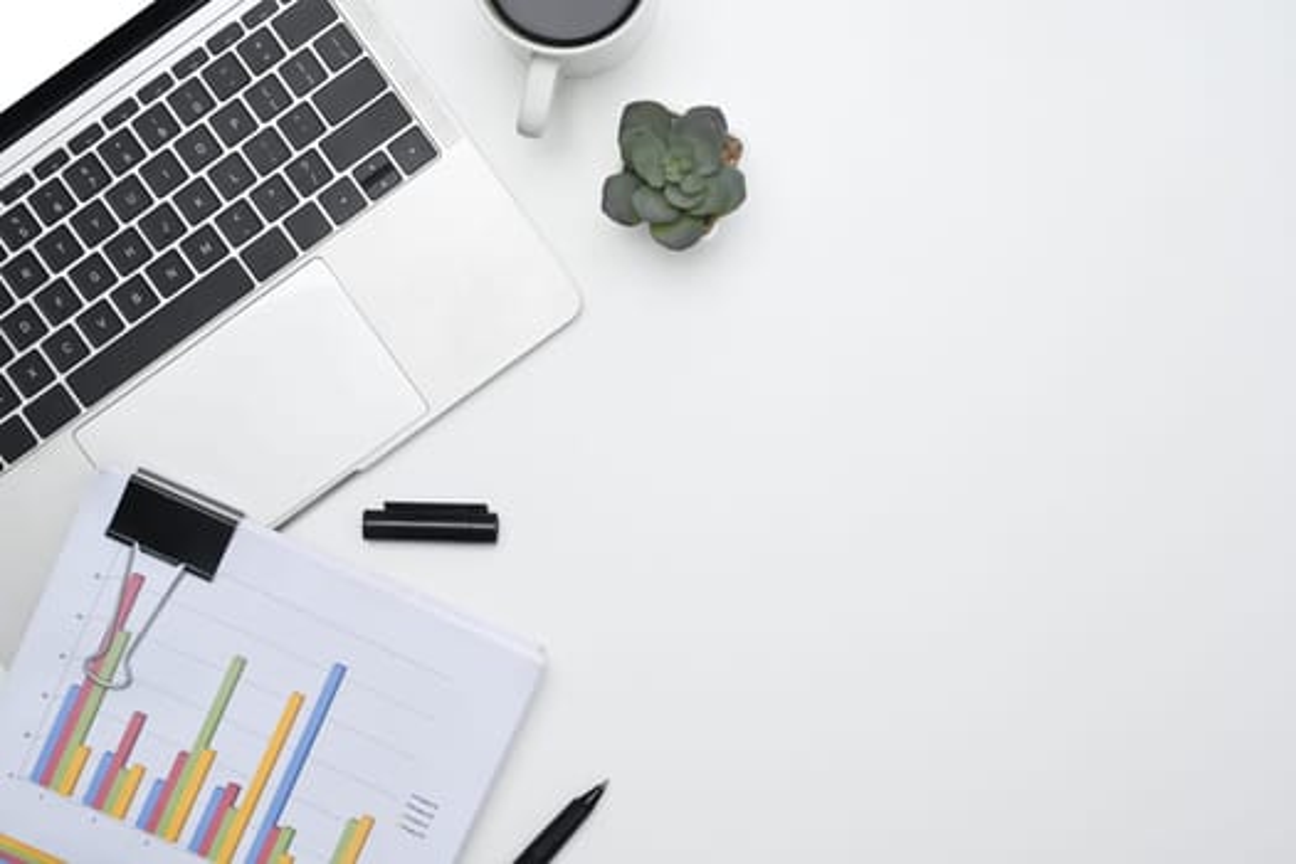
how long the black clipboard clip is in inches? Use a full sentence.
In the real world, the longest dimension of the black clipboard clip is about 3.7 in.
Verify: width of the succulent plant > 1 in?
Yep
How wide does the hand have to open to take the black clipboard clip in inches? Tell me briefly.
Measured across, the black clipboard clip comes to 2.0 in.
